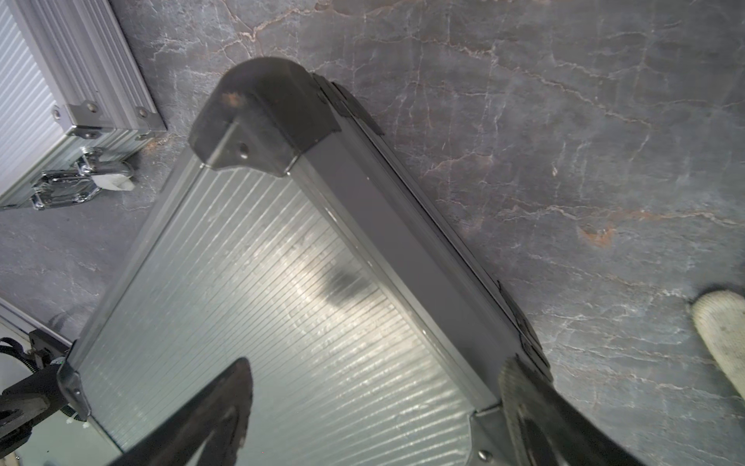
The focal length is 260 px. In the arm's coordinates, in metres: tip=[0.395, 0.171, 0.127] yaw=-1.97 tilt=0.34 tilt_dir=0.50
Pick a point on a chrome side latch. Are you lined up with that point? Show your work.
Chrome side latch: pixel (68, 181)
Going straight down, the gripper lands at: (386, 345)
Error right in the image ~ -0.329 m
Error up in the image ~ 0.047 m
Image right, in the arm's axes = (cos(yaw), sin(yaw)) = (cos(-1.97), sin(-1.97)) = (-0.389, -0.921)
Image up, in the arm's axes = (-sin(yaw), cos(yaw)) = (0.921, -0.389)
Move = error right * image right + error up * image up = -0.329 * (-0.389, -0.921) + 0.047 * (0.921, -0.389) = (0.171, 0.285) m
New position = tip + move = (0.395, 0.171) + (0.171, 0.285) = (0.566, 0.456) m
Distance to move = sqrt(0.171**2 + 0.285**2) = 0.332 m
Lined up (within 0.02 m)? 0.332 >= 0.02, so no
